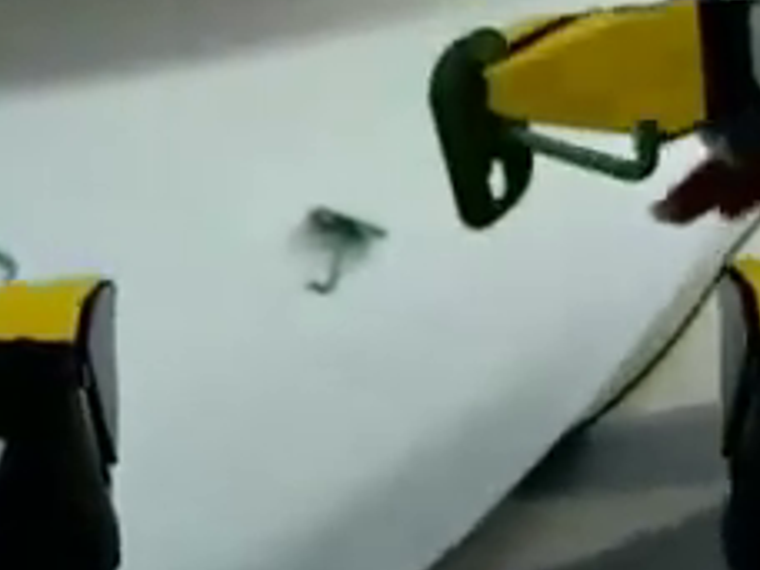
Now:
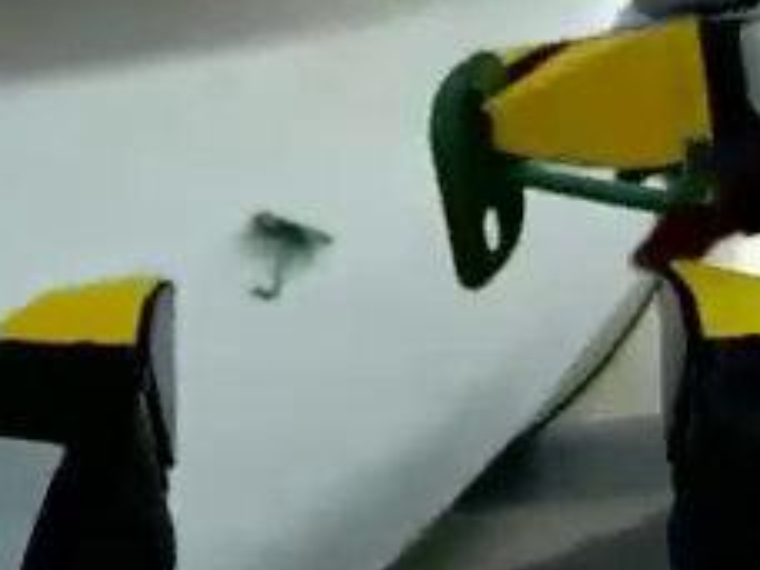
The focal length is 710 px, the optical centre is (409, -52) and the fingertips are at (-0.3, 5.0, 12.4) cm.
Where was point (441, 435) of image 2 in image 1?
[485, 426]
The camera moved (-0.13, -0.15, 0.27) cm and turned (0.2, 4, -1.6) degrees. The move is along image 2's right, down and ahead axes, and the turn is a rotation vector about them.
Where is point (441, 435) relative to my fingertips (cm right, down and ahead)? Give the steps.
Same point in image 1: (485, 426)
Lens distortion: too large to triangulate
Depth by eye ~ 29.5 cm
Right of the camera ~ 1.6 cm
Down from the camera ~ 24.4 cm
From the fingertips = (right, down, depth) - fingertips = (1.6, 24.4, 29.5) - (-0.3, 5.0, 12.4) = (1.9, 19.4, 17.1) cm
Between the fingers? no
